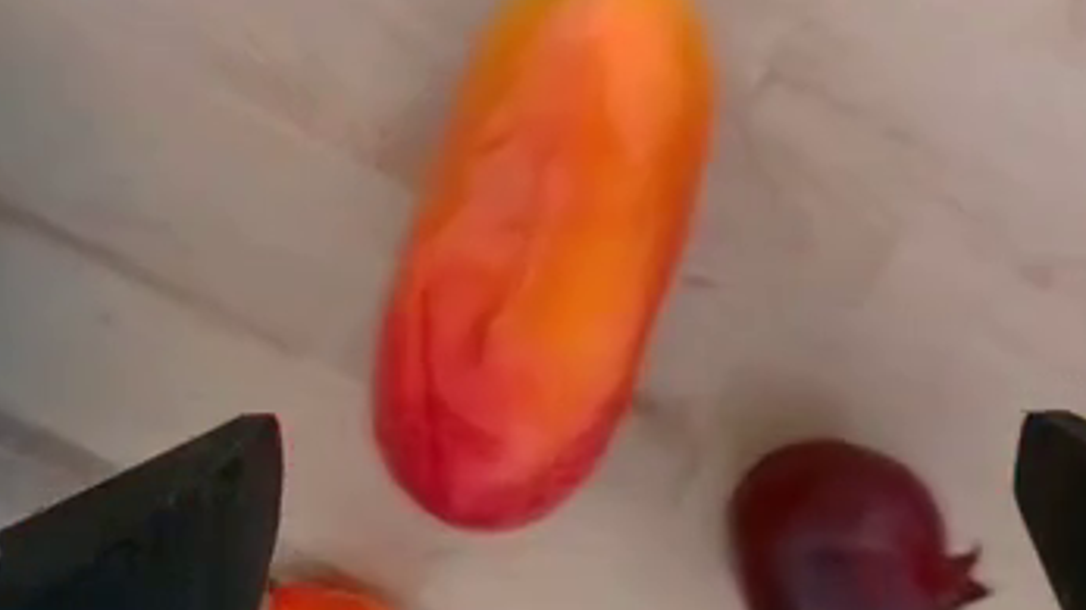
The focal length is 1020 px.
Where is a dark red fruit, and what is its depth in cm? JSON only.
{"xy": [846, 549], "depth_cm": 20.7}
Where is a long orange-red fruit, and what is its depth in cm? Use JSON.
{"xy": [546, 226], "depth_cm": 17.5}
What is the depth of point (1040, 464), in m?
0.104
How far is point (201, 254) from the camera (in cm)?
23.0
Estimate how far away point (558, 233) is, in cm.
17.5
